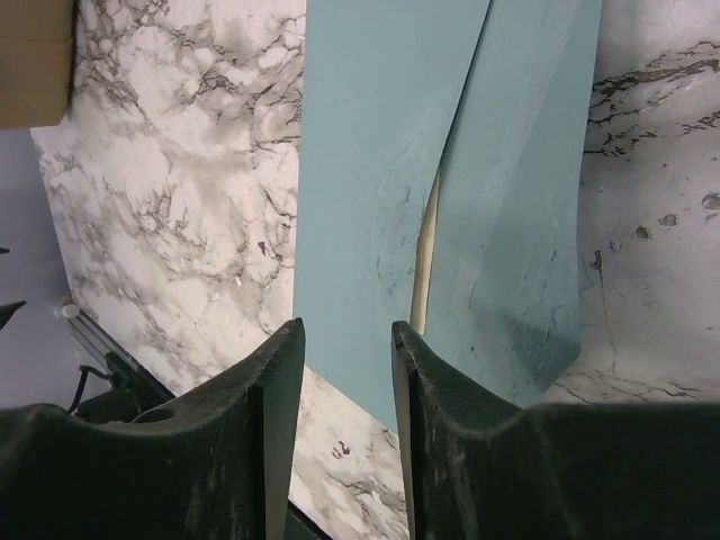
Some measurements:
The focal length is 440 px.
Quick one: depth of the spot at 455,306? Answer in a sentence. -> The distance from the camera to the spot at 455,306 comes out to 18.5 cm.
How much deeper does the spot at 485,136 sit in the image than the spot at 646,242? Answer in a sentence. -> The spot at 485,136 is farther from the camera than the spot at 646,242 by 2.4 cm.
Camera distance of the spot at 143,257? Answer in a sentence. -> The depth of the spot at 143,257 is 42.4 cm.
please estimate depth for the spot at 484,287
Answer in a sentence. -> The camera depth at the spot at 484,287 is 17.3 cm.
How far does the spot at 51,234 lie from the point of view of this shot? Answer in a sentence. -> In this image, the depth of the spot at 51,234 is roughly 67.4 cm.
